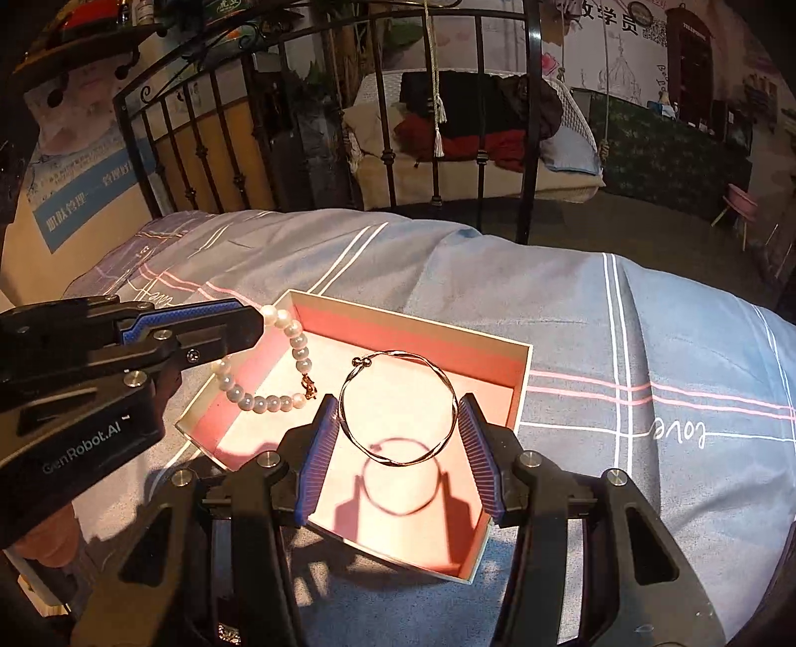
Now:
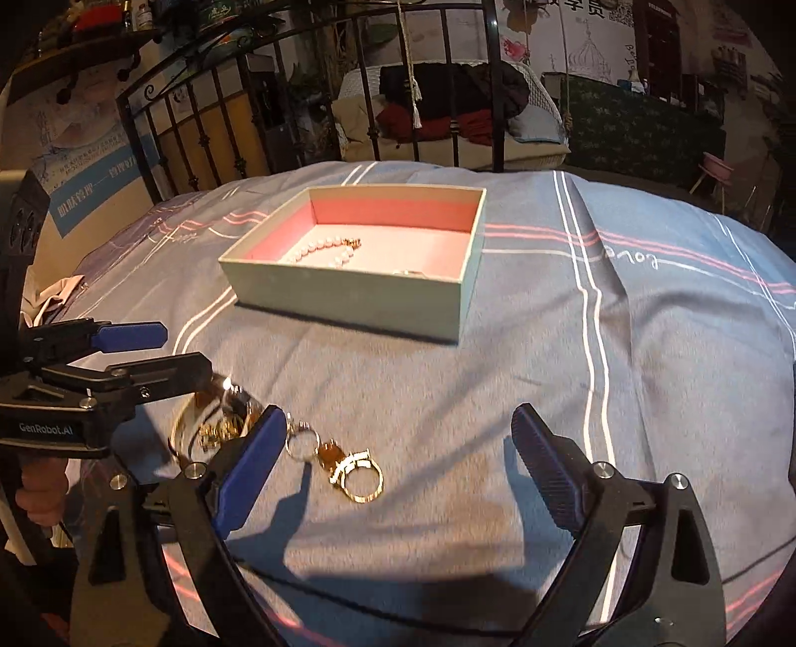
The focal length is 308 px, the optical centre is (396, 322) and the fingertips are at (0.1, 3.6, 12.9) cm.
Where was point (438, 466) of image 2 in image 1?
out of view
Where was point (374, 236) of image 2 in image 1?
[375, 375]
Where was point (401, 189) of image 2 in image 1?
[418, 323]
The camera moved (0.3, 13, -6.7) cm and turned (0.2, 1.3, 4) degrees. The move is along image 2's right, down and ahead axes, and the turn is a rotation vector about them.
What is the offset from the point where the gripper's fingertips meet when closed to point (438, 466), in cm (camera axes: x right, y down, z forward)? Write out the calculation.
Match in image 1: out of view, so can't triangulate
Depth ≈ 13.0 cm
Right of the camera ≈ 1.9 cm
Down from the camera ≈ 6.6 cm
From the fingertips = (right, down, depth) − fingertips = (1.9, 6.6, 13.0) − (0.1, 3.6, 12.9) = (1.8, 3.0, 0.1) cm
Between the fingers? no
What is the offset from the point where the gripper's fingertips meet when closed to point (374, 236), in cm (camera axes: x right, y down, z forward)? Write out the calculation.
Match in image 1: (375, 375)
Lens distortion: small
Without the rotation = (375, 375) rotated by (-0.2, -1.3, -4) degrees = (372, 378)
Disparity in y = 378 − 236 = 142 px
Pixels from centre = 378 − 322 = 56 px
Depth = (focal length × move down − pixels from centre × move ahead) ÷ disparity = (308 × 13 − 56 × (-6.7)) ÷ 142 = (4004 − (-375.2)) ÷ 142 = 4379.2 ÷ 142 = 30.8 cm
Right of the camera ≈ -2.3 cm
Down from the camera ≈ -8.8 cm
From the fingertips = (right, down, depth) − fingertips = (-2.3, -8.8, 30.8) − (0.1, 3.6, 12.9) = (-2.4, -12.4, 17.9) cm
Between the fingers? no
